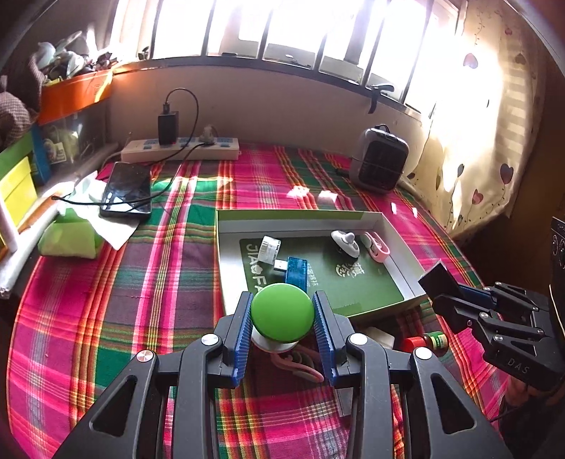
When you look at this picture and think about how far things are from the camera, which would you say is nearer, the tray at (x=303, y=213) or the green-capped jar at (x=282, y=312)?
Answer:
It's the green-capped jar.
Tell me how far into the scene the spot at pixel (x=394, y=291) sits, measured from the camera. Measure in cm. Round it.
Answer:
24 cm from the camera.
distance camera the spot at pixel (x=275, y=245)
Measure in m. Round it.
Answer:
0.23 m or so.
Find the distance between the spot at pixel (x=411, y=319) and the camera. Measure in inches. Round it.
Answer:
8 in or so.
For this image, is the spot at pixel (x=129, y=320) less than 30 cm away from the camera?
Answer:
yes
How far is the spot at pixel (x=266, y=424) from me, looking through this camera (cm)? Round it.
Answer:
The spot at pixel (x=266, y=424) sits about 12 cm away.
